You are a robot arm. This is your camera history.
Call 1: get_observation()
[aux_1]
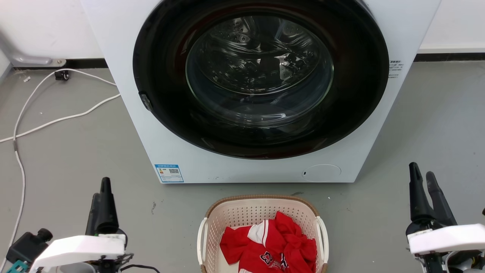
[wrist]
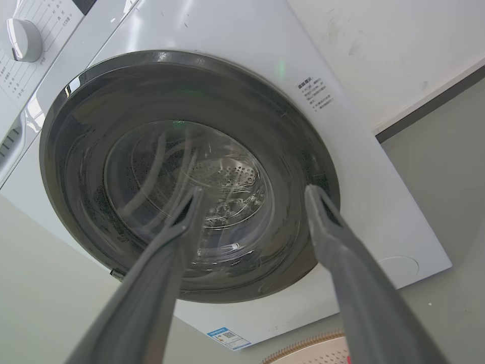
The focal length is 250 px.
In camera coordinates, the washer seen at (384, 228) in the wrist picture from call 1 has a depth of forty-four centimetres.
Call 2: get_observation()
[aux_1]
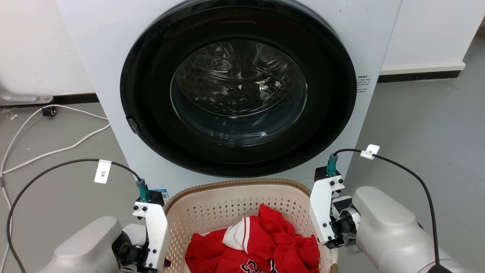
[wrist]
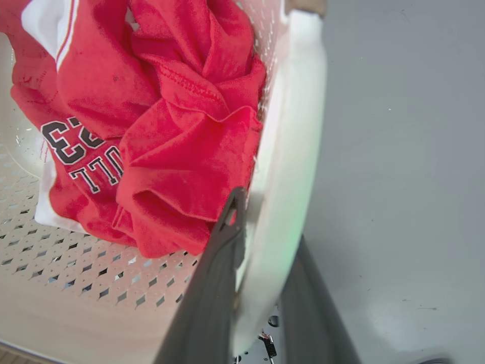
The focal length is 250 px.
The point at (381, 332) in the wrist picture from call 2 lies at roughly forty-four centimetres from the camera.
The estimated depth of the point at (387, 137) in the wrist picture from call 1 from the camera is ninety-two centimetres.
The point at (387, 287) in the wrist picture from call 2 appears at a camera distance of forty-two centimetres.
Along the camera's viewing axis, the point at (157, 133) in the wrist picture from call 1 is forty-two centimetres out.
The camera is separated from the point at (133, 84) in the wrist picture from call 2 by sixteen centimetres.
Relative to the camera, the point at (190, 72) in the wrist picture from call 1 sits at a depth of thirty-two centimetres.
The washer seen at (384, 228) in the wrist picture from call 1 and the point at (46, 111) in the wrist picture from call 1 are sixty-two centimetres apart.
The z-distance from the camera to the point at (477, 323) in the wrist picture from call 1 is forty-one centimetres.
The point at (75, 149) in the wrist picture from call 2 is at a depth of eighteen centimetres.
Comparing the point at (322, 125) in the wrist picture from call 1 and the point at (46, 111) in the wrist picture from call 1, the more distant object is the point at (46, 111) in the wrist picture from call 1.
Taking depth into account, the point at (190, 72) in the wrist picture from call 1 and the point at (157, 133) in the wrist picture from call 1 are fourteen centimetres apart.
